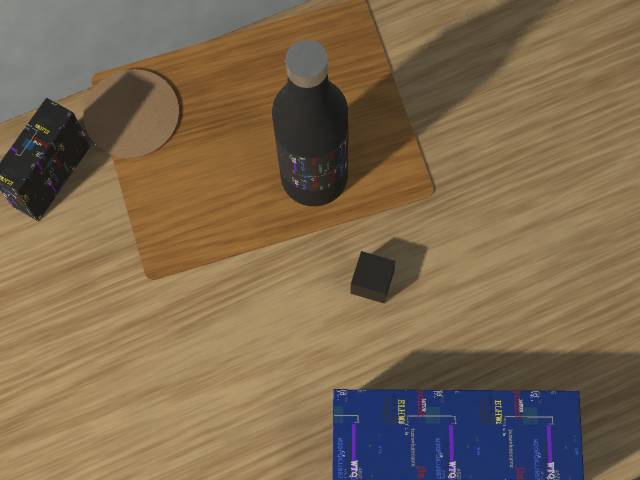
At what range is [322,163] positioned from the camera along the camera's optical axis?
3.402 feet

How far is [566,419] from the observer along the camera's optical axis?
99.9 cm

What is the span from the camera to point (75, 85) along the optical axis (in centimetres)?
186.5

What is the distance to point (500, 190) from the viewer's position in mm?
1135

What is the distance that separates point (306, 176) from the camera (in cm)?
106.2

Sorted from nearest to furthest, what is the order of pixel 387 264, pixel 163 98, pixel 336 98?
pixel 336 98 < pixel 387 264 < pixel 163 98

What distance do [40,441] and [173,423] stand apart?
11.2 centimetres

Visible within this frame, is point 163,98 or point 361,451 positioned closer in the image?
point 361,451

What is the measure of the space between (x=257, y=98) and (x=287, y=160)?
137mm

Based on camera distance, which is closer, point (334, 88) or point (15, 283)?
point (334, 88)

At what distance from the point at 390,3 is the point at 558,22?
156 millimetres

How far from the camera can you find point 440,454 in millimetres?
993

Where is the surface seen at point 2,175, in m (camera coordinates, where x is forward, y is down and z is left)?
(1.067, -0.054, 0.263)

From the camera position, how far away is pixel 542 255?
111.5 centimetres

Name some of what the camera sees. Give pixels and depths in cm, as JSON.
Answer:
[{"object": "bottle", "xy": [311, 128], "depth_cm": 98.4}, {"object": "coaster", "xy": [131, 114], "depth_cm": 115.8}]

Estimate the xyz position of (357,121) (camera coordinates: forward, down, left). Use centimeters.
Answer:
(115.6, -10.6, -3.4)

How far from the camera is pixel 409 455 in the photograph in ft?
3.259

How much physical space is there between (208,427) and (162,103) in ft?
0.974
